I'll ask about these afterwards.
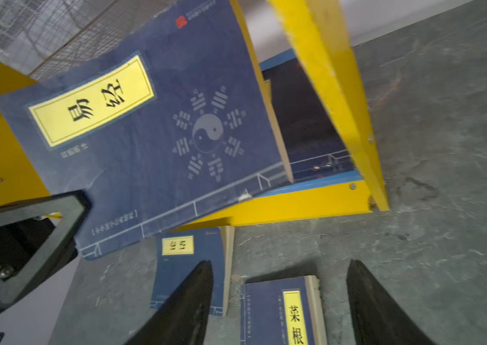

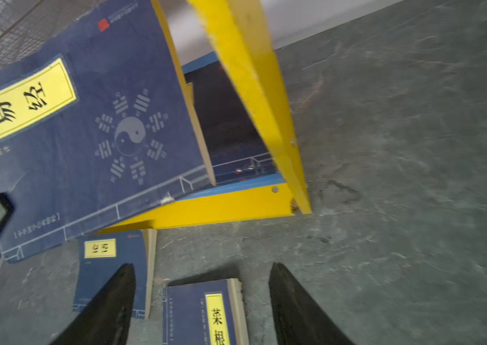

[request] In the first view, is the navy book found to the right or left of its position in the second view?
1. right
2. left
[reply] 1. right
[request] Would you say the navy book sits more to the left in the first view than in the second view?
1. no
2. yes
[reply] 1. no
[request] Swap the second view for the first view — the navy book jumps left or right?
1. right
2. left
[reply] 1. right
